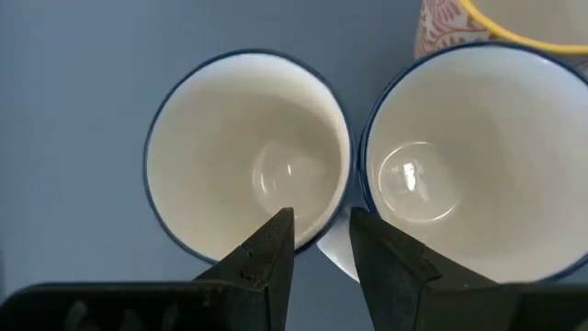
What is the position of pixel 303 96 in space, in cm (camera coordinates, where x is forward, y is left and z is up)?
(12.6, -0.3, 3.1)

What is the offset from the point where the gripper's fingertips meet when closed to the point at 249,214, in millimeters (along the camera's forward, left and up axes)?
(51, 35, -6)

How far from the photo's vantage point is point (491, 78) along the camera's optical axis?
114 millimetres

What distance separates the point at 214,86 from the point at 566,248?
0.457 ft

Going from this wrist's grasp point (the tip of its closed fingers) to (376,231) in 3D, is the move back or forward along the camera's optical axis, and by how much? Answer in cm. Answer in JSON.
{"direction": "back", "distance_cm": 2.5}

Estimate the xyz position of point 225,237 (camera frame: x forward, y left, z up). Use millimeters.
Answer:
(132, 32, -31)

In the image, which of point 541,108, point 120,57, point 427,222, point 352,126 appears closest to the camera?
point 541,108

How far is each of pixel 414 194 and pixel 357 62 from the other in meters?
0.108

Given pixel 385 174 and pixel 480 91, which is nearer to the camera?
pixel 480 91

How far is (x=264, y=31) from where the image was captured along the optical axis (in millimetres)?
239

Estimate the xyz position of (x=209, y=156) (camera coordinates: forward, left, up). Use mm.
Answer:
(141, 41, 6)

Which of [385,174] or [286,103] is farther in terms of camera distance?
[385,174]

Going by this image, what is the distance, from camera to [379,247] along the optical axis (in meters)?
0.078

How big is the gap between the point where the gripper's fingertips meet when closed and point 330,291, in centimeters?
11.7

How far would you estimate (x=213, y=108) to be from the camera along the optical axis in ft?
0.422

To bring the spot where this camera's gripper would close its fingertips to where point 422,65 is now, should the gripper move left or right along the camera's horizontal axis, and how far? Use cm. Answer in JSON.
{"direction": "right", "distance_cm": 3.5}

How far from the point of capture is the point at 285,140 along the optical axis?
16.6 centimetres

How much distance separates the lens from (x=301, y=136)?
6.32 inches

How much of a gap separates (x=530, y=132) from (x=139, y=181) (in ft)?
0.842

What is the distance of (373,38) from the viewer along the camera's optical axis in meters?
0.222

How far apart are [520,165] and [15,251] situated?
371mm

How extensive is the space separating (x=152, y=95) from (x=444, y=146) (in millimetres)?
226

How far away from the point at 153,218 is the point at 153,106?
9.3 centimetres

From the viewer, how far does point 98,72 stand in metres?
0.264

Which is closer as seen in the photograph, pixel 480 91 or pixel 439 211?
pixel 480 91

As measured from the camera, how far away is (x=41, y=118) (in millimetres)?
268

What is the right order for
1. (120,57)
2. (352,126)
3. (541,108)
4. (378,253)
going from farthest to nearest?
(120,57), (352,126), (541,108), (378,253)
